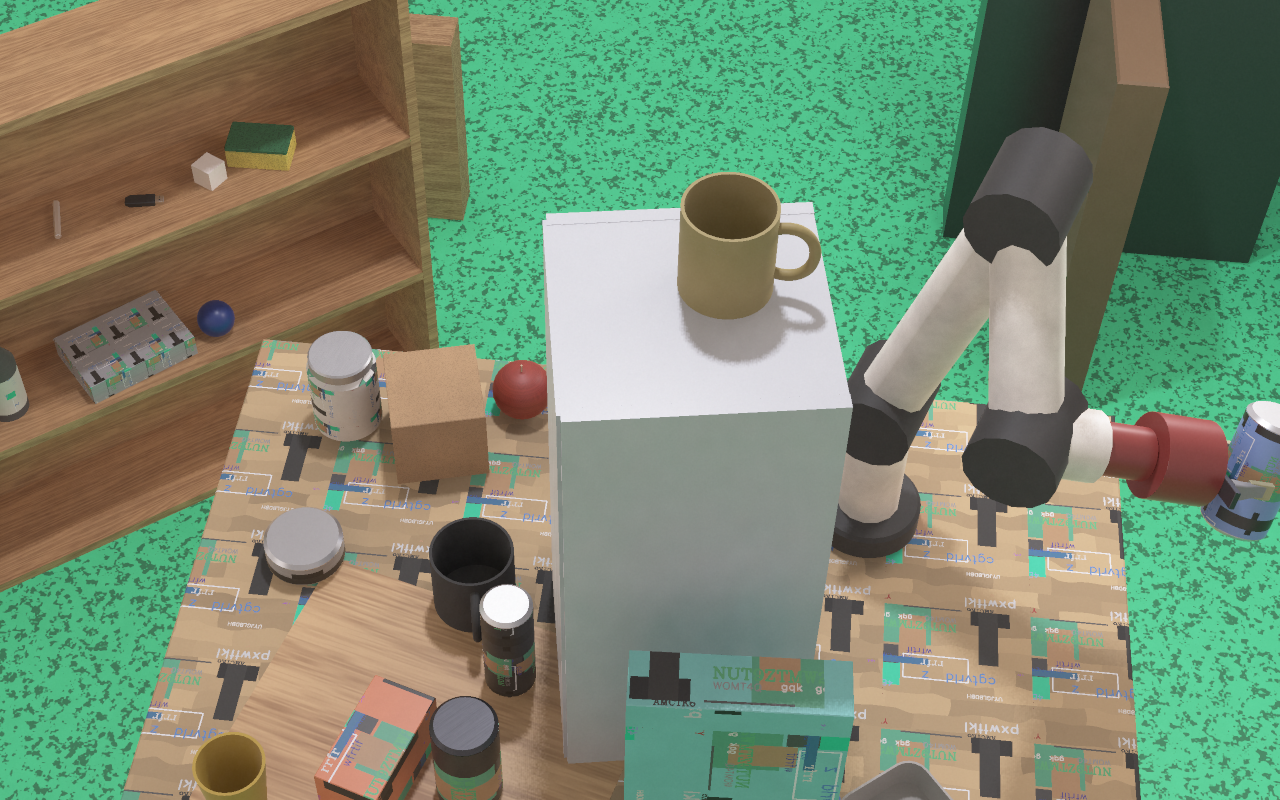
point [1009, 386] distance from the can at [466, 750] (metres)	0.61
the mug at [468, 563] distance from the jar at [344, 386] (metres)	0.24
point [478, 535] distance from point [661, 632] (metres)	0.34
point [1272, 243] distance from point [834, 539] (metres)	1.82
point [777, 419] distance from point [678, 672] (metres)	0.26
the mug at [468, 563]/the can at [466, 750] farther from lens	mug
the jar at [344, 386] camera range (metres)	2.17
